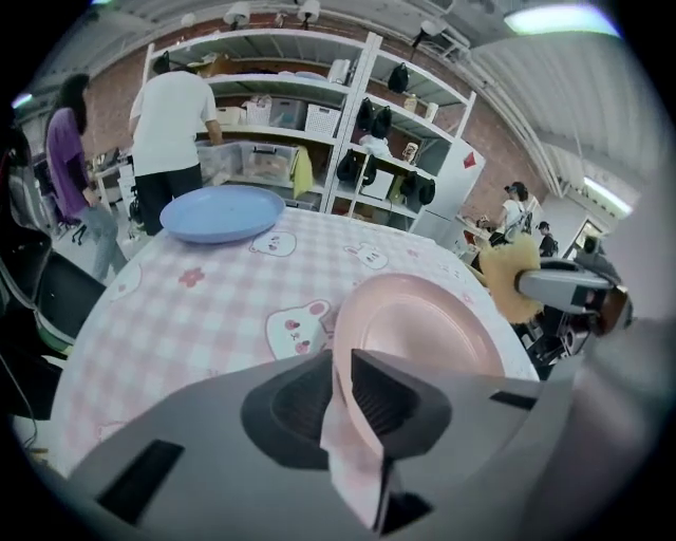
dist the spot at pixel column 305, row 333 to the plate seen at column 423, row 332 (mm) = 157
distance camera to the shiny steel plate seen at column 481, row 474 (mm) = No shiny steel plate in this image
